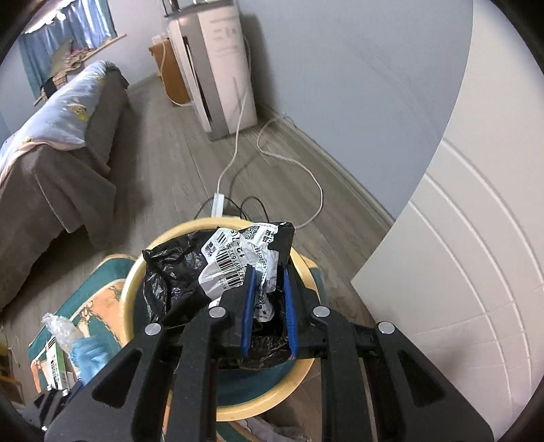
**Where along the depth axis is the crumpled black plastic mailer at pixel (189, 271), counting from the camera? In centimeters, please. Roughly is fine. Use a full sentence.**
The crumpled black plastic mailer at pixel (189, 271) lies at roughly 14 centimeters from the camera.

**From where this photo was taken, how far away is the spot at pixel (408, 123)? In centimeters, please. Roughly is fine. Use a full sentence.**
Relative to the camera, the spot at pixel (408, 123) sits at a depth of 29 centimeters.

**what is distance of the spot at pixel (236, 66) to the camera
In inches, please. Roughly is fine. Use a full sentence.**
Measured from the camera, the spot at pixel (236, 66) is 24 inches away.

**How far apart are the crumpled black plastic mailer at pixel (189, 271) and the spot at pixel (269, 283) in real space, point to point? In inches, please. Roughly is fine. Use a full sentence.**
The vector from the crumpled black plastic mailer at pixel (189, 271) to the spot at pixel (269, 283) has a length of 3 inches.

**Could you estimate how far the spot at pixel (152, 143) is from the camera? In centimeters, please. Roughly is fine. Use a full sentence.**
From the lens, the spot at pixel (152, 143) is about 93 centimeters away.

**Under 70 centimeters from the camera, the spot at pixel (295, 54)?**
yes

